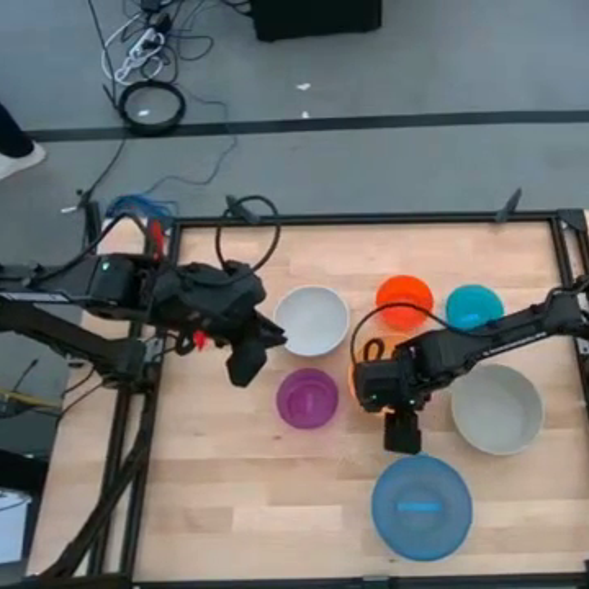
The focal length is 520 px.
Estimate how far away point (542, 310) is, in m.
0.687
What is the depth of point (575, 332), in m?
0.696
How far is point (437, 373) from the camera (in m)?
0.732
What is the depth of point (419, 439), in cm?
85.0
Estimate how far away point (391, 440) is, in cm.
83.6
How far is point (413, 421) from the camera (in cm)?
87.5
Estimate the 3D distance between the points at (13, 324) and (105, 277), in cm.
25.0
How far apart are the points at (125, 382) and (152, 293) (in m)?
0.378
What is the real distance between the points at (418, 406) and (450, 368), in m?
0.169
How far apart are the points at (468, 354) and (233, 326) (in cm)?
32.2
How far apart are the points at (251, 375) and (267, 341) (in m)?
0.084
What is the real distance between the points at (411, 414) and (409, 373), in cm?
14.7
